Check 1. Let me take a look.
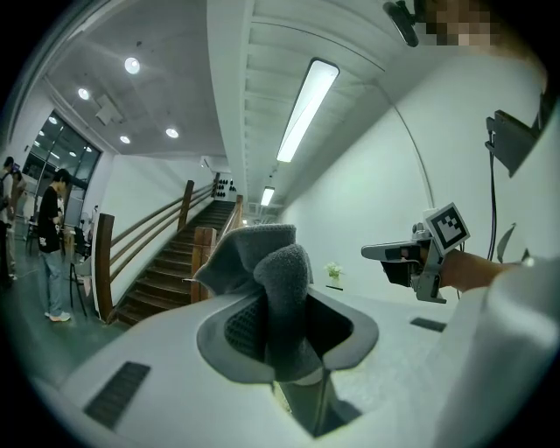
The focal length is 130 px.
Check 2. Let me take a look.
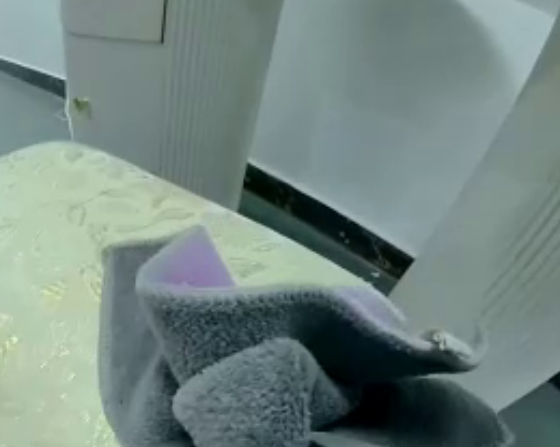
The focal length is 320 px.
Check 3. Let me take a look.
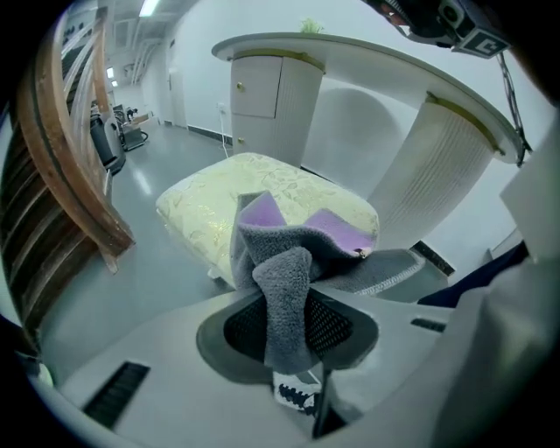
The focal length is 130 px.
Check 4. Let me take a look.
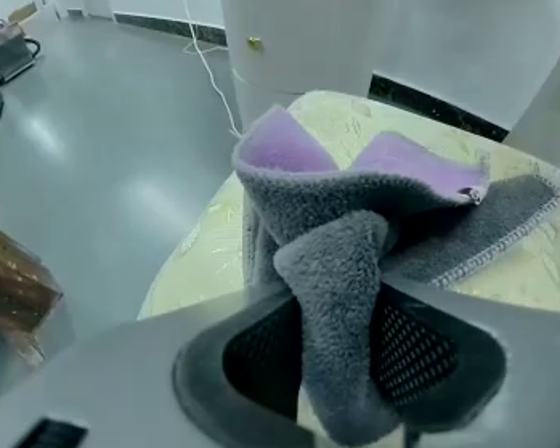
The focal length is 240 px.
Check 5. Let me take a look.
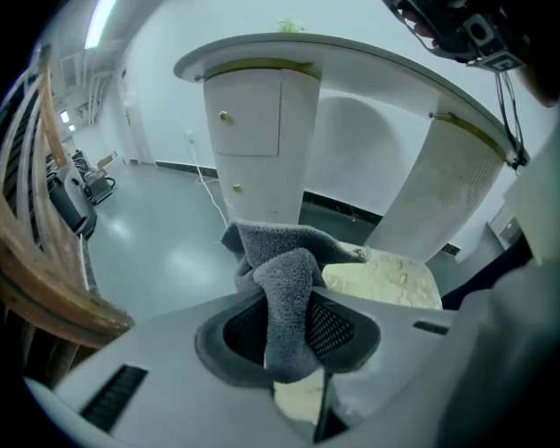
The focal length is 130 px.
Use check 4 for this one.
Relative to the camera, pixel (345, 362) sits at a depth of 9.8 cm.
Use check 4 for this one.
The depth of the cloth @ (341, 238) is 9.3 cm.
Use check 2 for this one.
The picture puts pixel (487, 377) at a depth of 39.3 cm.
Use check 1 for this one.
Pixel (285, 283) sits 8.4 cm from the camera.
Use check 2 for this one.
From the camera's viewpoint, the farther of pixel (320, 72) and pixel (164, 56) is pixel (320, 72).
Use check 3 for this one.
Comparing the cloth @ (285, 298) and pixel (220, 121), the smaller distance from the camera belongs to the cloth @ (285, 298).
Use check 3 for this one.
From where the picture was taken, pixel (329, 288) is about 8.2 cm away.
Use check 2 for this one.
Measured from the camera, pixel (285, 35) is 80.8 cm away.
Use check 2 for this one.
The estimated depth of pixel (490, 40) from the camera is 59.7 cm.
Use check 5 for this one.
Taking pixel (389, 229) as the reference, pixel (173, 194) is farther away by 58.3 cm.
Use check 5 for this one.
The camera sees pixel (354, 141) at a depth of 59.9 cm.
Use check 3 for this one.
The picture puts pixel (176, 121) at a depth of 187.1 cm.
